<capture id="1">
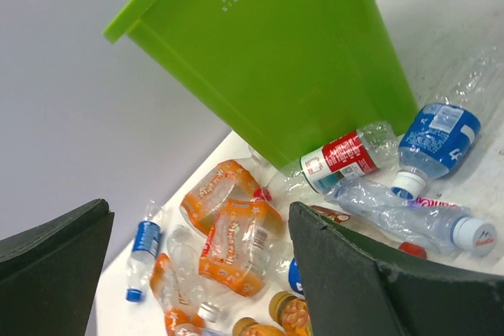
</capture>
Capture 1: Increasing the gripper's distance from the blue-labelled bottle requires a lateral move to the left.
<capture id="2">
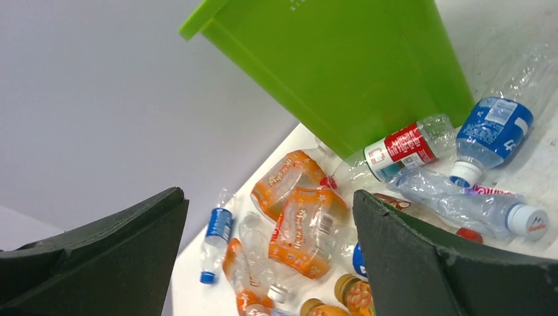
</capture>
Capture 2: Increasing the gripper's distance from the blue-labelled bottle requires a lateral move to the left.
